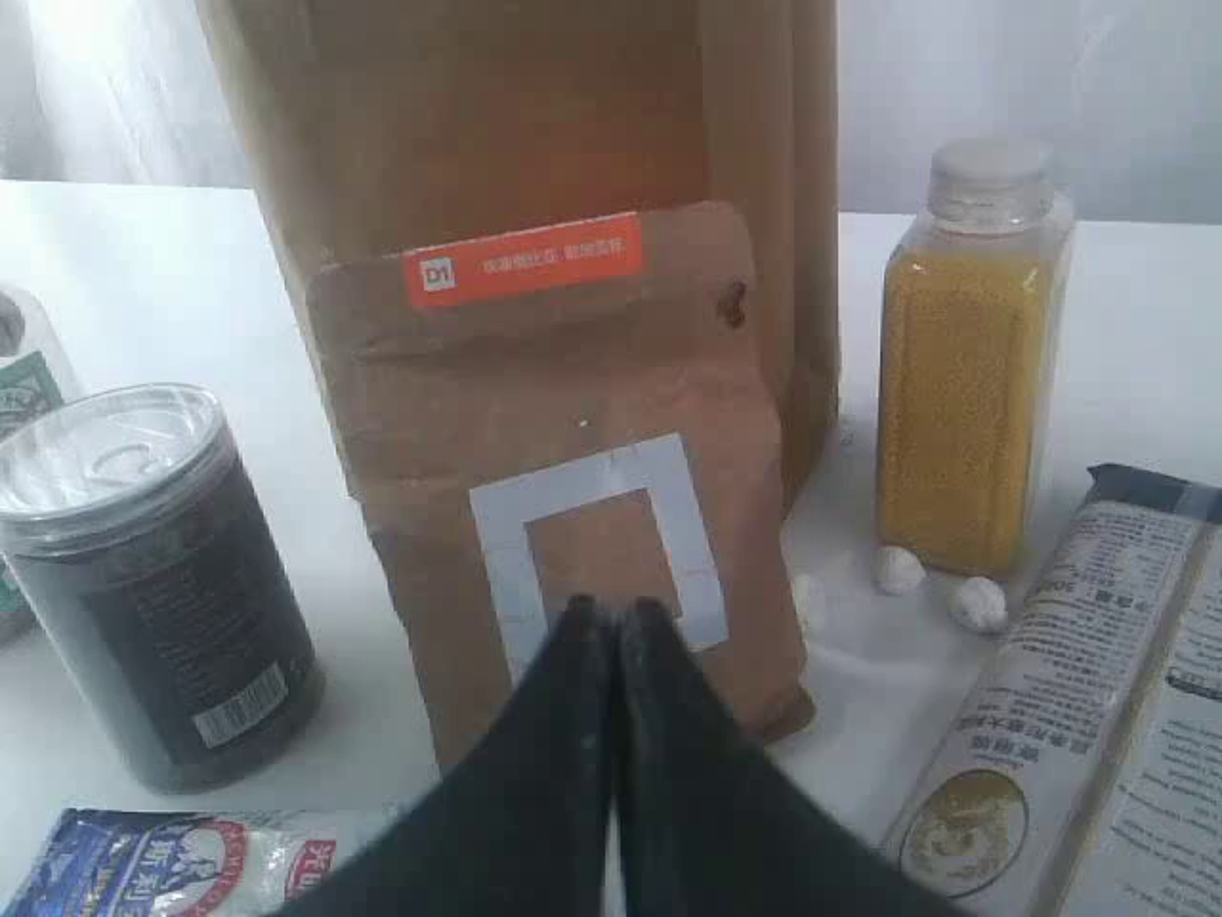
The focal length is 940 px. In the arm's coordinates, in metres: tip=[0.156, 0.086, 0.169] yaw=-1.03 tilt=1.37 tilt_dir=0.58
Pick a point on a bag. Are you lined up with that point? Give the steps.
Bag: pixel (558, 428)
Spot straight below the gripper: below the picture
Gap right in the picture ~ -0.021 m
Gap up in the picture ~ 0.141 m
Picture right, in the arm's axes = (cos(yaw), sin(yaw)) = (cos(-1.03), sin(-1.03)) = (0.515, -0.857)
Picture up, in the arm's axes = (-sin(yaw), cos(yaw)) = (0.857, 0.515)
Move = gap right * picture right + gap up * picture up = -0.021 * (0.515, -0.857) + 0.141 * (0.857, 0.515) = (0.110, 0.091) m
Target = tip + move = (0.156, 0.086) + (0.110, 0.091) = (0.266, 0.177) m
Length of the move = sqrt(0.110**2 + 0.091**2) = 0.143 m
Lined up (within 0.02 m)? 0.143 >= 0.02, so no
